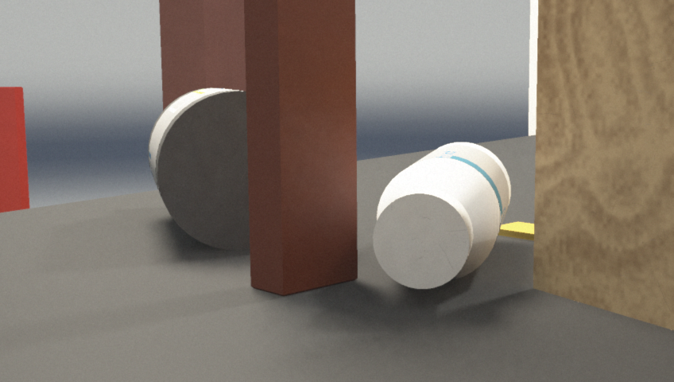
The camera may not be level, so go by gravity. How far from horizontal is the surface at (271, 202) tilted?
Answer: 90 deg
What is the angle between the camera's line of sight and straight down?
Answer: 83 deg
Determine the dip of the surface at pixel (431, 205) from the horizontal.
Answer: 90 deg
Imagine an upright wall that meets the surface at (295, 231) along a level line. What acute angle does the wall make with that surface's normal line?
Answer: 90 deg
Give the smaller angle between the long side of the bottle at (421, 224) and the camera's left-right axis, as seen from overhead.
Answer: 76 deg
